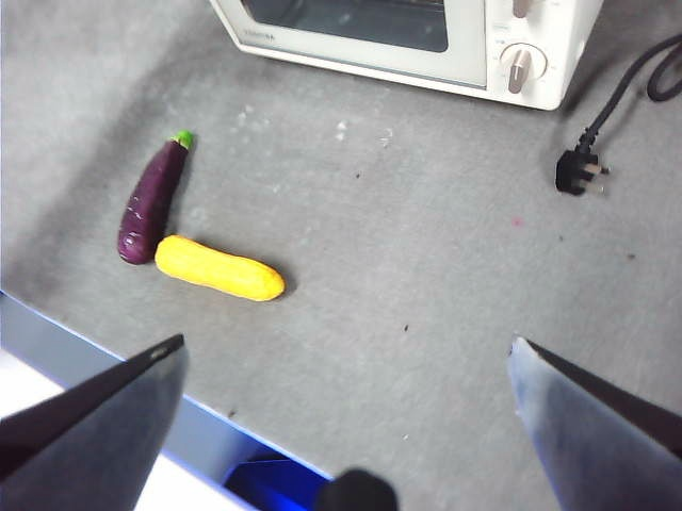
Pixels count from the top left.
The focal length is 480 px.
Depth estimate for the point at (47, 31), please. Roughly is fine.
~29 in.
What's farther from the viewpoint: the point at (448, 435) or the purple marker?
I'd need a view that shows the purple marker, and this one doesn't.
